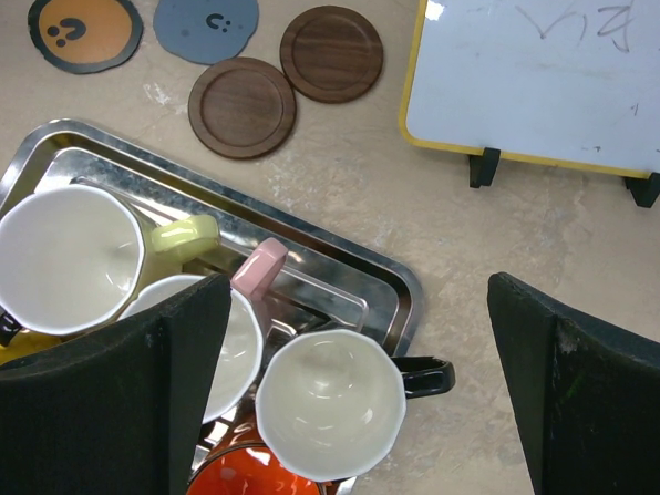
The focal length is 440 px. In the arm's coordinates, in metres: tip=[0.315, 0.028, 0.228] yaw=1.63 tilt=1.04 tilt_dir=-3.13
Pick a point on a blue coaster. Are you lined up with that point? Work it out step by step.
Blue coaster: at (205, 21)
Spot straight below the gripper: (339, 290)
Error right in the picture: about -0.119 m
Error up in the picture: about 0.232 m
Picture right, in the arm's axes = (cos(yaw), sin(yaw)) = (cos(1.63), sin(1.63)) = (-0.059, 0.998)
Picture up, in the arm's axes = (-sin(yaw), cos(yaw)) = (-0.998, -0.059)
Move = error right * picture right + error up * picture up = -0.119 * (-0.059, 0.998) + 0.232 * (-0.998, -0.059) = (-0.225, -0.132) m
New position = tip + move = (0.315, 0.028) + (-0.225, -0.132) = (0.090, -0.104) m
Distance to move = sqrt((-0.225)^2 + (-0.132)^2) = 0.261 m
Lined up (within 0.02 m)? 0.261 >= 0.02, so no
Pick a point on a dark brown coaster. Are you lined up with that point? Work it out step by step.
Dark brown coaster: at (330, 45)
Spot straight below the gripper: (339, 290)
Error right in the picture: about -0.009 m
Error up in the picture: about 0.213 m
Picture right, in the arm's axes = (cos(yaw), sin(yaw)) = (cos(1.63), sin(1.63)) = (-0.059, 0.998)
Picture up, in the arm's axes = (-sin(yaw), cos(yaw)) = (-0.998, -0.059)
Move = error right * picture right + error up * picture up = -0.009 * (-0.059, 0.998) + 0.213 * (-0.998, -0.059) = (-0.212, -0.022) m
New position = tip + move = (0.315, 0.028) + (-0.212, -0.022) = (0.103, 0.006) m
Distance to move = sqrt((-0.212)^2 + (-0.022)^2) = 0.213 m
Lined up (within 0.02 m)? 0.213 >= 0.02, so no
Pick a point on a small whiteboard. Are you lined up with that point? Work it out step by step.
Small whiteboard: at (549, 63)
Spot straight below the gripper: (339, 290)
Error right in the picture: about 0.156 m
Error up in the picture: about 0.169 m
Picture right, in the arm's axes = (cos(yaw), sin(yaw)) = (cos(1.63), sin(1.63)) = (-0.059, 0.998)
Picture up, in the arm's axes = (-sin(yaw), cos(yaw)) = (-0.998, -0.059)
Move = error right * picture right + error up * picture up = 0.156 * (-0.059, 0.998) + 0.169 * (-0.998, -0.059) = (-0.178, 0.146) m
New position = tip + move = (0.315, 0.028) + (-0.178, 0.146) = (0.137, 0.174) m
Distance to move = sqrt((-0.178)^2 + 0.146^2) = 0.230 m
Lined up (within 0.02 m)? 0.230 >= 0.02, so no
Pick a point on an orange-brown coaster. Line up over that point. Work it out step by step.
Orange-brown coaster: at (84, 27)
Spot straight below the gripper: (339, 290)
Error right in the picture: about -0.220 m
Error up in the picture: about 0.222 m
Picture right, in the arm's axes = (cos(yaw), sin(yaw)) = (cos(1.63), sin(1.63)) = (-0.059, 0.998)
Picture up, in the arm's axes = (-sin(yaw), cos(yaw)) = (-0.998, -0.059)
Move = error right * picture right + error up * picture up = -0.220 * (-0.059, 0.998) + 0.222 * (-0.998, -0.059) = (-0.209, -0.233) m
New position = tip + move = (0.315, 0.028) + (-0.209, -0.233) = (0.106, -0.205) m
Distance to move = sqrt((-0.209)^2 + (-0.233)^2) = 0.313 m
Lined up to begin with (within 0.02 m)? 0.313 >= 0.02, so no
